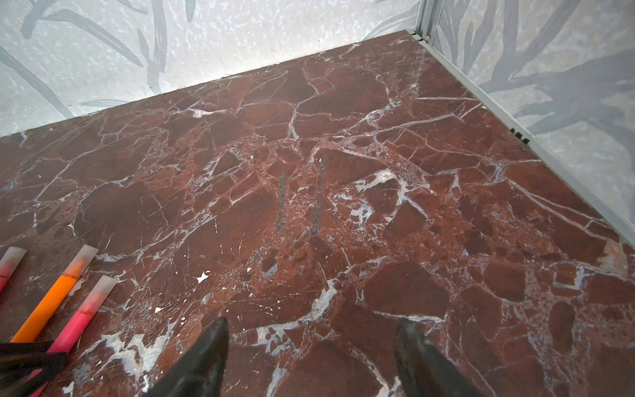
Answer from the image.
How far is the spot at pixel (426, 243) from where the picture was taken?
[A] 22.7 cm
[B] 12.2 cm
[A] 22.7 cm
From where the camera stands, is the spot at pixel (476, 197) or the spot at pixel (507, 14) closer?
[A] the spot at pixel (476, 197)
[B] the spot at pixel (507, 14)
[A] the spot at pixel (476, 197)
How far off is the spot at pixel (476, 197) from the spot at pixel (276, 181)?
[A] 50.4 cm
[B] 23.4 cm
[B] 23.4 cm
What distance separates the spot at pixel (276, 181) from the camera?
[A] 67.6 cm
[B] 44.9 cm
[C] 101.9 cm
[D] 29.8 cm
[D] 29.8 cm
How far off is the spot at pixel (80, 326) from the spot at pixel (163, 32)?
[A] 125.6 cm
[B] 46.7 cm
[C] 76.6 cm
[B] 46.7 cm
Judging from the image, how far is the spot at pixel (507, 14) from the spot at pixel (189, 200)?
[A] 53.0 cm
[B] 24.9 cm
[A] 53.0 cm
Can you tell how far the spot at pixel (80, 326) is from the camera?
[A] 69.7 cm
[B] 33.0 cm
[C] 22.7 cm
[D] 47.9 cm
[C] 22.7 cm
